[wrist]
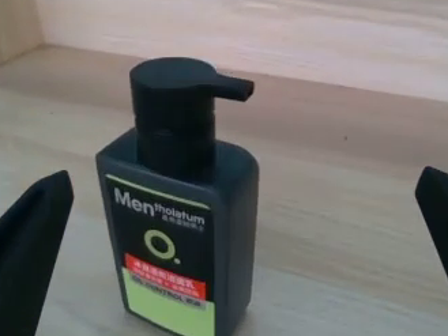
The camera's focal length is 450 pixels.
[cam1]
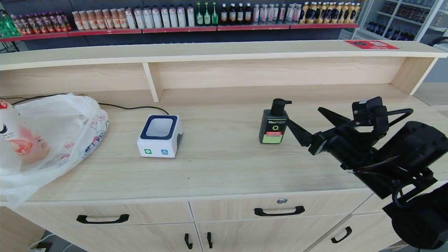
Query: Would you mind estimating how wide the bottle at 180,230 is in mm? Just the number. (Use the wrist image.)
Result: 69
